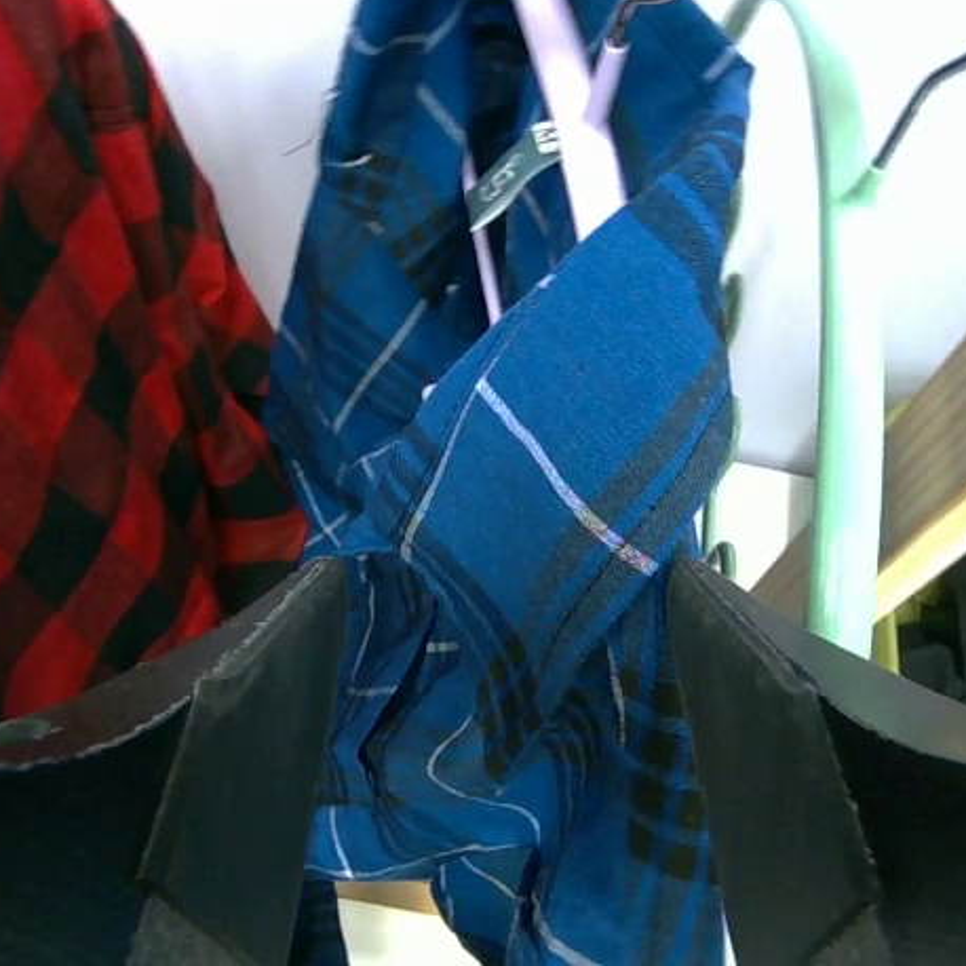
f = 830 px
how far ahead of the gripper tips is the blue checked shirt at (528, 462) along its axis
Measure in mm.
6 mm in the pointing direction.

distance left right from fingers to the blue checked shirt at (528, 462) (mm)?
4 mm right to line up with the blue checked shirt at (528, 462).

